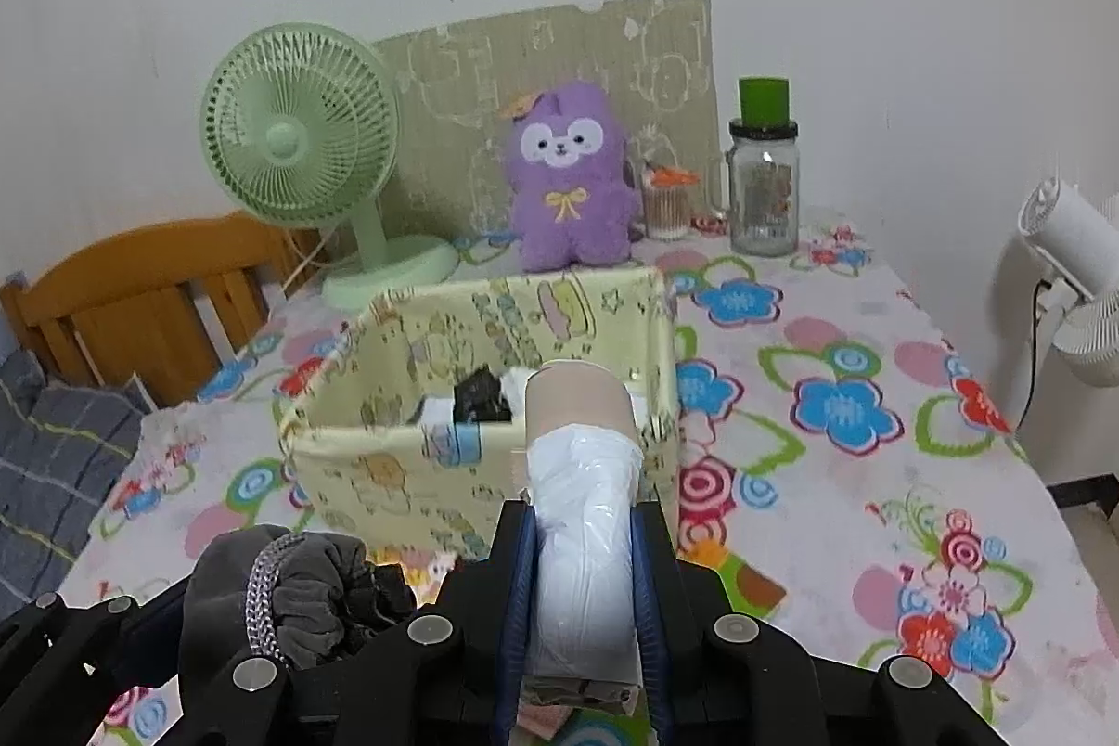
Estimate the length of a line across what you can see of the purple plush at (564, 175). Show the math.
Actual span ~ 12.4 cm
Edge pixels: (510, 181), (623, 170)
Span in the image = sqrt((623 - 510)**2 + (181 - 170)**2) = 114 px
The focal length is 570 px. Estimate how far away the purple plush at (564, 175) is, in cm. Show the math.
Distance = focal length * actual span / span in the image = 570 * 12.4 / 114 = 62.0 cm
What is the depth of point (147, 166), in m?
0.677
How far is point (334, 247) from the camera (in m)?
0.750
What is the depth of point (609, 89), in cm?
62.0
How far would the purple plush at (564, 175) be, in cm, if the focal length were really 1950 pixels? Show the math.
Distance = focal length * actual span / span in the image = 1950 * 12.4 / 114 = 212.1 cm
